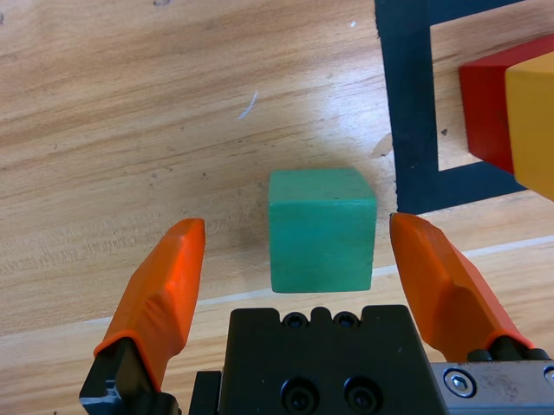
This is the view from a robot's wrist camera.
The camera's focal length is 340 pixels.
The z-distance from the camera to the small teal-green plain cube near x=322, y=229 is 12.7 centimeters.
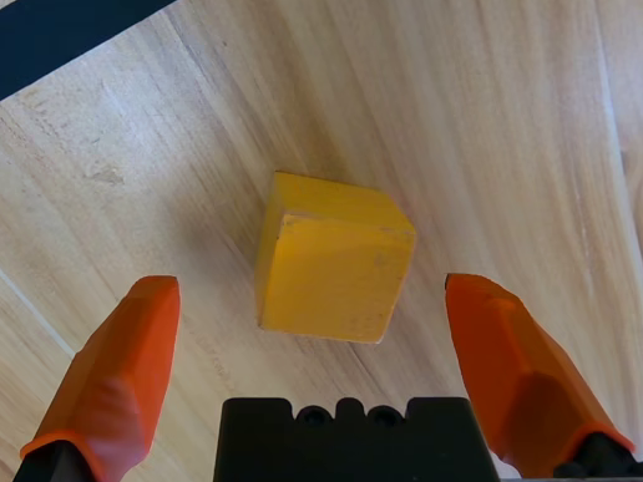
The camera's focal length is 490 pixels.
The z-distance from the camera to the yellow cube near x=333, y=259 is 13.7 centimeters.
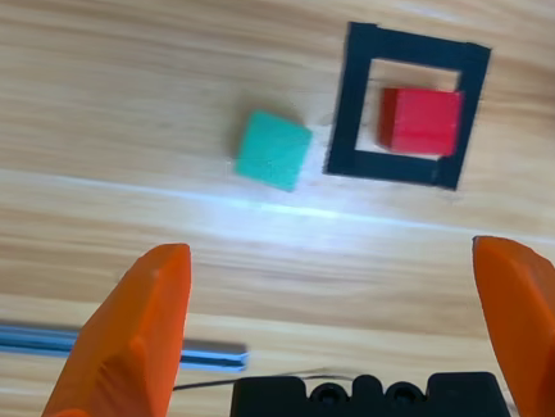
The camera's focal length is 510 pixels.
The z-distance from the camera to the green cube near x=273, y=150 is 31.4 centimeters.
